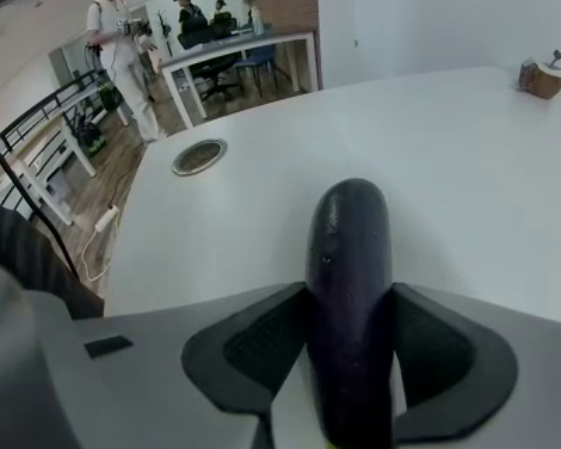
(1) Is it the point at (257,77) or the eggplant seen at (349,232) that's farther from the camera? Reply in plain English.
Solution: I'd go with the point at (257,77).
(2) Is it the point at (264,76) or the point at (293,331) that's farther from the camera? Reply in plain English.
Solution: I'd go with the point at (264,76).
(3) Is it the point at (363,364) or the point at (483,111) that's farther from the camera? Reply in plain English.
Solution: I'd go with the point at (483,111).
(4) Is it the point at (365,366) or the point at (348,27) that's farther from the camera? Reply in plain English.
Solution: I'd go with the point at (348,27).
